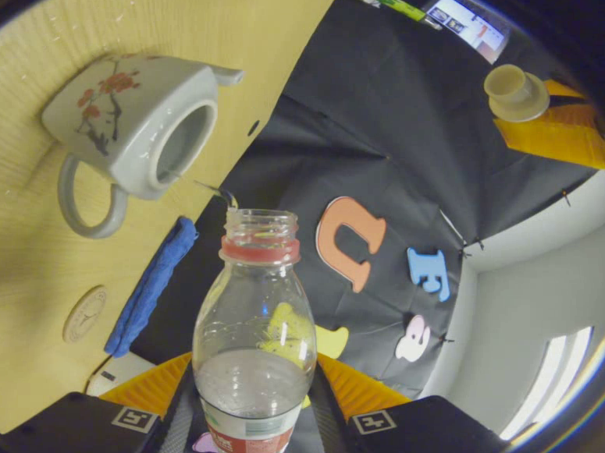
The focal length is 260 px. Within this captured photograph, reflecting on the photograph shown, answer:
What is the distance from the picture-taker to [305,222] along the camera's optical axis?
81.5cm

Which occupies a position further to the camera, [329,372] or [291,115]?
[291,115]

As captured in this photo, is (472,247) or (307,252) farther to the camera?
(472,247)

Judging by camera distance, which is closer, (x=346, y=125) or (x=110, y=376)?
(x=110, y=376)

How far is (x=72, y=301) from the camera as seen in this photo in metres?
0.179

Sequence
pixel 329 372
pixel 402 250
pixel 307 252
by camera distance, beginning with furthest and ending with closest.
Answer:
pixel 402 250, pixel 307 252, pixel 329 372

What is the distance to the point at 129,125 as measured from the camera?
2.51 inches

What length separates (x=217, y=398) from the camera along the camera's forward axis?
3.21 inches

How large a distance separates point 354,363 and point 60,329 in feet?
2.985

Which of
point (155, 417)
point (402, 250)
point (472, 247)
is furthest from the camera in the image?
point (472, 247)

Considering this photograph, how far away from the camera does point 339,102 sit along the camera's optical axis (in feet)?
2.587

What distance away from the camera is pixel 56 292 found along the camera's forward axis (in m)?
0.143

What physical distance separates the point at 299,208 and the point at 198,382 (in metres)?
0.744

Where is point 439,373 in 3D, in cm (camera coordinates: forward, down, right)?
(108.4, 95.5, 89.0)

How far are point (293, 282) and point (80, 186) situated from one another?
173mm

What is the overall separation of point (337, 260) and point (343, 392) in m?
0.773

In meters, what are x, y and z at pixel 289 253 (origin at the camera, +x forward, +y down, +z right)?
(0.096, 0.012, -0.005)

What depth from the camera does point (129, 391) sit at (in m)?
0.063

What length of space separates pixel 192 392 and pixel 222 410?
0.019 metres

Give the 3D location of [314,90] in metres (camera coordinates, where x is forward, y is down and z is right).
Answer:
(0.754, -0.538, 0.066)

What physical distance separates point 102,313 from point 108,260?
0.125m

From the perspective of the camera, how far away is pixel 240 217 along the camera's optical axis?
92 millimetres

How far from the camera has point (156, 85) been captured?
6.7cm
